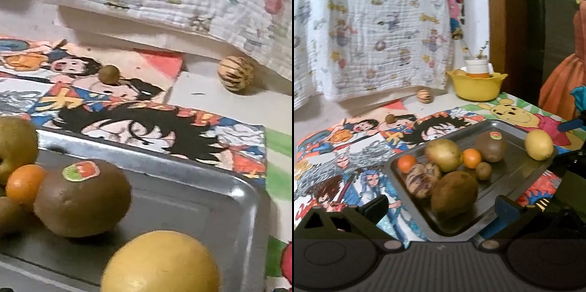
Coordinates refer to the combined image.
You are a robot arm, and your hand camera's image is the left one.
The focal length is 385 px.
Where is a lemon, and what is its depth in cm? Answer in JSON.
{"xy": [160, 287], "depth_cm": 16.9}
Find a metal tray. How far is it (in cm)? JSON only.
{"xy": [180, 195], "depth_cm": 31.0}
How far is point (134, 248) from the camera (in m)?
0.187
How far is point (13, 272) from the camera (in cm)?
23.1
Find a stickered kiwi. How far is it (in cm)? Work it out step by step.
Location: (83, 200)
Edge pixels: (34, 211), (131, 188)
Span in pixels = √((131 − 34)² + (211 − 188)²) = 100 px
Real span ≈ 6.5 cm
Distance = focal length × real span ÷ span in pixels = 385 × 6.5 ÷ 100 = 25.0 cm
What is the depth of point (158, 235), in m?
0.189
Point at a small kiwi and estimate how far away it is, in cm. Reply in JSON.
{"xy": [2, 215], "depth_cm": 24.3}
